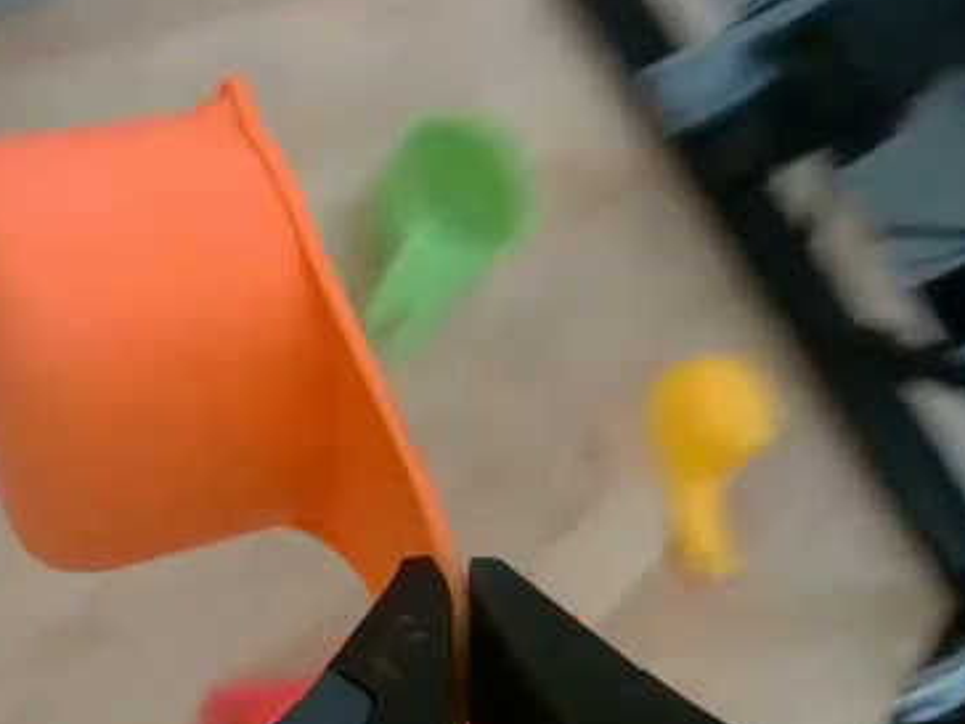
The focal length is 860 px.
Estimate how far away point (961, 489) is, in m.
0.625
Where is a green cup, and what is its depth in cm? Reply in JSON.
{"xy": [457, 202], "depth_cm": 44.5}
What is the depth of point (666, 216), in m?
0.582
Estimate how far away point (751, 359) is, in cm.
58.2
